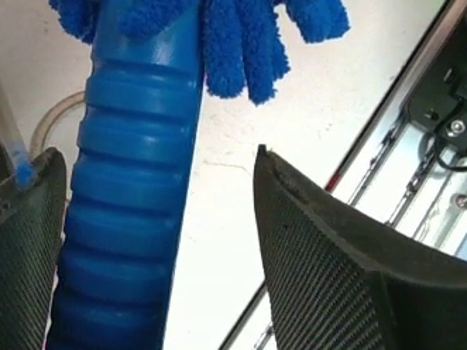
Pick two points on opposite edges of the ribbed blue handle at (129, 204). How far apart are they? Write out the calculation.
Real size ≈ 2.5 cm
Edge pixels: (73, 196), (182, 213)
Apparent size = √((182 − 73)² + (213 − 196)²) = 110 px
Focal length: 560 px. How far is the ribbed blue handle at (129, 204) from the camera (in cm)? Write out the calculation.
Distance from the camera = focal length × real size ÷ apparent size = 560 × 2.5 ÷ 110 = 12.7 cm
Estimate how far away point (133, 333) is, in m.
0.119
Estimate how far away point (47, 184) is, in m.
0.125
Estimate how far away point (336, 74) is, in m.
0.413
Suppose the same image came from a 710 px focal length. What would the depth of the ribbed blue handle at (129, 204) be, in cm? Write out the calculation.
Distance from the camera = focal length × real size ÷ apparent size = 710 × 2.5 ÷ 110 = 16.1 cm
